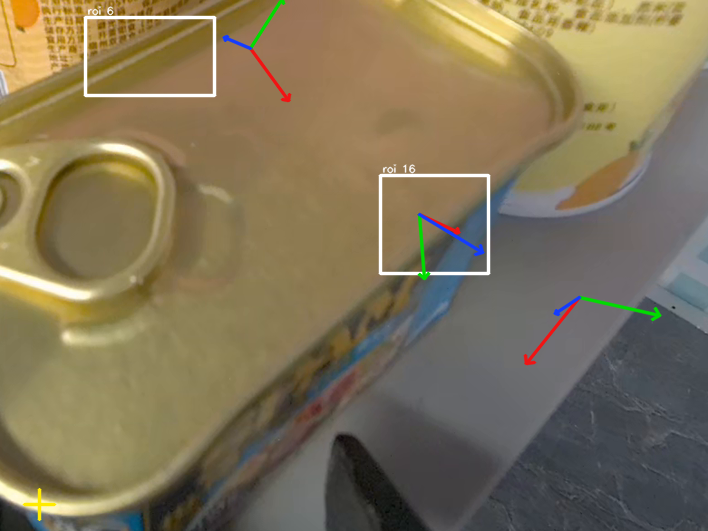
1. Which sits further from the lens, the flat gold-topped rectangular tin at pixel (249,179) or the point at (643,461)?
The point at (643,461)
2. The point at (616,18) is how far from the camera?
~115 mm
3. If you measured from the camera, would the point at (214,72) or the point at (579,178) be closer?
The point at (214,72)
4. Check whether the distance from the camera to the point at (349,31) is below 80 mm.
Nope
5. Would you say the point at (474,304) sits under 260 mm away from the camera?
Yep
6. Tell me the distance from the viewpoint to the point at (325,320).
~74 mm
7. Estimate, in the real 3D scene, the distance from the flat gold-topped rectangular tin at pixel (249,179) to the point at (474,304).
~70 mm
